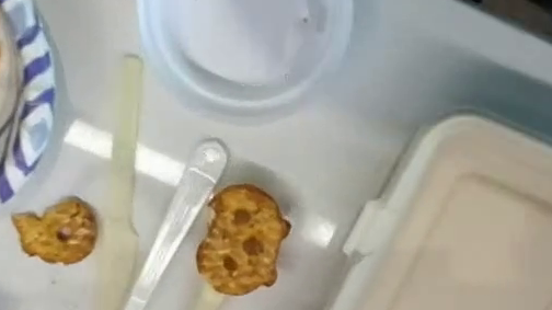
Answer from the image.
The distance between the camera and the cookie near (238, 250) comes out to 15.6 inches.
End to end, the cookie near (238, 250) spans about 2.3 inches.
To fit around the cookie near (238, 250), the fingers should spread 1.4 inches.
